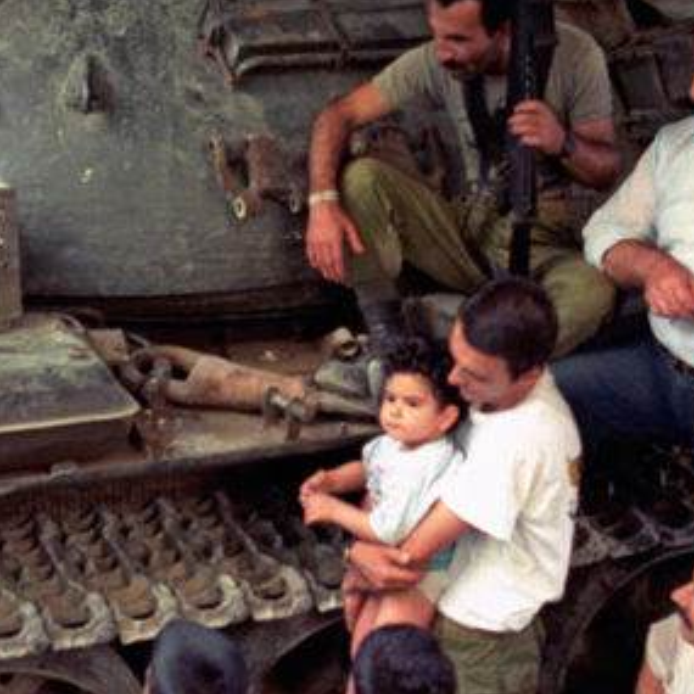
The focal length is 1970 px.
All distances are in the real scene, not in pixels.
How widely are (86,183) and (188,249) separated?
1.22 feet

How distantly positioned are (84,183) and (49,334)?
0.58 meters

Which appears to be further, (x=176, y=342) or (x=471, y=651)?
(x=176, y=342)

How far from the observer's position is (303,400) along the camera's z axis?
5704 mm

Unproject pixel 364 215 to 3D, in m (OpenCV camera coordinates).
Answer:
(0.05, -0.40, 6.01)

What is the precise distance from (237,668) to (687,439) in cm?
229

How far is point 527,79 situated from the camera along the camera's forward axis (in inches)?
226

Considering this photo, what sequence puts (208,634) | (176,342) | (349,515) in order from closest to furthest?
1. (208,634)
2. (349,515)
3. (176,342)

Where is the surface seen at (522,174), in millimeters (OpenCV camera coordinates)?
(502, -495, 5689)

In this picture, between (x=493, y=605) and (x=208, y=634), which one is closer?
(x=208, y=634)

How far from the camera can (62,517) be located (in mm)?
5719

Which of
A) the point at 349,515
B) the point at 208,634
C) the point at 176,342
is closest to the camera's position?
the point at 208,634

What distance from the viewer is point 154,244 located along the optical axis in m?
6.03

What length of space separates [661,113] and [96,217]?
210cm

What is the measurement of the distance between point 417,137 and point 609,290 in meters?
0.79

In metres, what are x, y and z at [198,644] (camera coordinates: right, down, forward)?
(-0.31, 0.62, 4.10)

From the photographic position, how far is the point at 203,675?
160 inches

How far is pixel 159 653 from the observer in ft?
13.5

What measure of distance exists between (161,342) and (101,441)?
862 mm

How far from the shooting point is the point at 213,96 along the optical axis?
20.4ft

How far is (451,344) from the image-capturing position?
16.4ft

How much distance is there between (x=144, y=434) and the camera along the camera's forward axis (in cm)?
566
